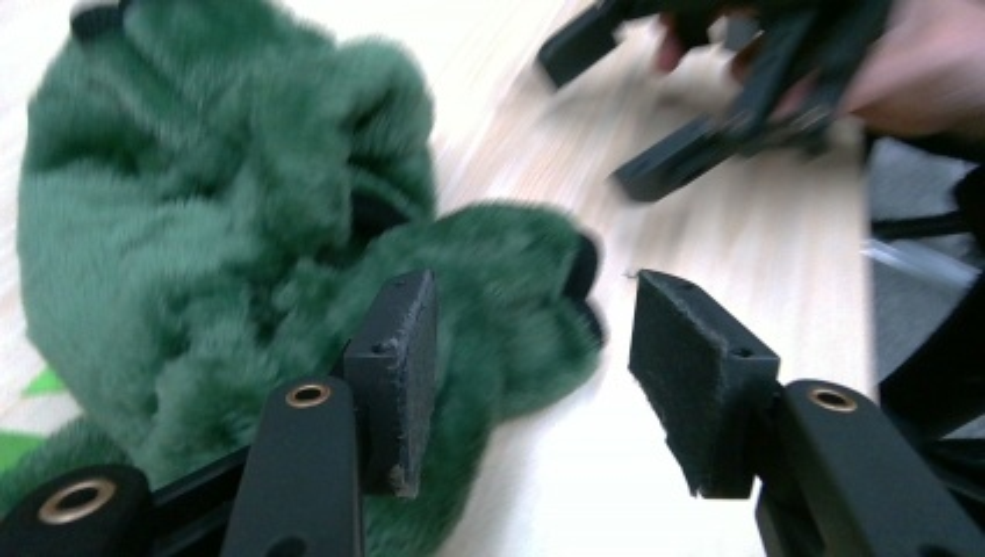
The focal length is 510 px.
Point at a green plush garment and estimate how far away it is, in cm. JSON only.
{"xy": [226, 179], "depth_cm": 14.4}
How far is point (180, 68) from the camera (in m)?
0.14
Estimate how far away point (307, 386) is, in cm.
7.0
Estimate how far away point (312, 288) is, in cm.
13.8
